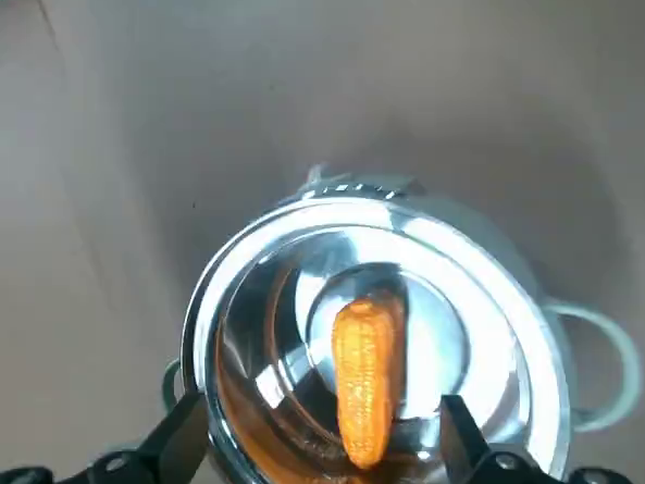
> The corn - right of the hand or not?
yes
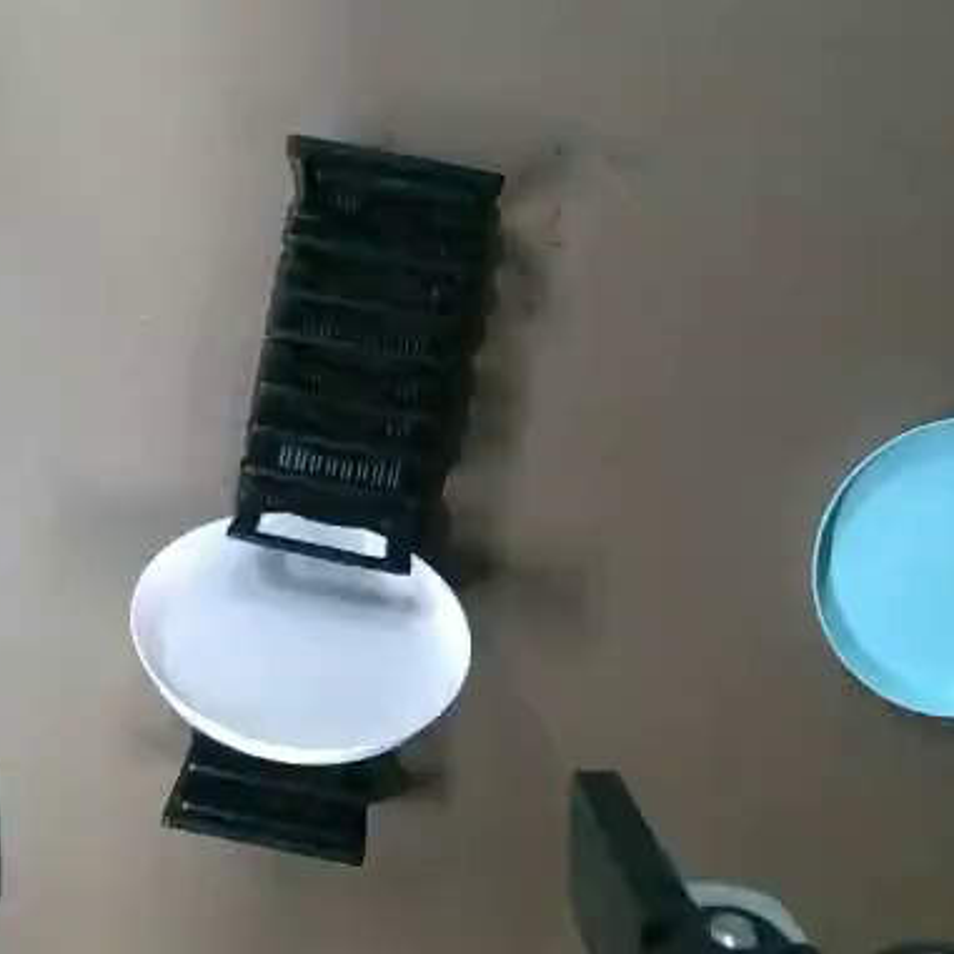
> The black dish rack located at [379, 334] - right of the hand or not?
yes
